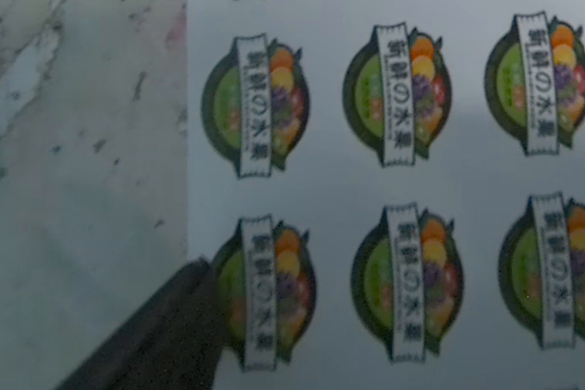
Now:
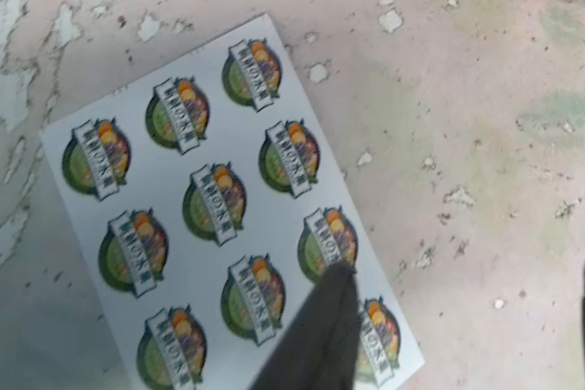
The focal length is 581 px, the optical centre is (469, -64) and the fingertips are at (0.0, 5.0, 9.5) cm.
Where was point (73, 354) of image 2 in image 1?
[114, 270]
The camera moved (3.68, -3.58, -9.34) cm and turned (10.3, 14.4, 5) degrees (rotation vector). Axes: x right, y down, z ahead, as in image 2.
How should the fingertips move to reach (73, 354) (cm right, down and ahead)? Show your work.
In image 1: (114, 270)
Lens distortion: small
Corrected for the turn = (114, 270) rotated by (-10.3, -14.4, -5) degrees = (-166, 590)
Disparity in x = -166 - 73 = -239 px
Pixels from centre = -166 - 469 = -635 px
Depth = (focal length * move right - pixels from centre * move ahead) / disparity = (581 * 3.68 - (-635) * (-9.34)) / (-239) = (2138.08 - 5930.9) / (-239) = -3792.82 / (-239) = 15.9 cm
Right of the camera: about -10.9 cm
Down from the camera: about 10.7 cm
From the fingertips = (right, down, depth) - fingertips = (-10.9, 10.7, 15.9) - (0.0, 5.0, 9.5) = (-10.9, 5.7, 6.4) cm
Between the fingers? no
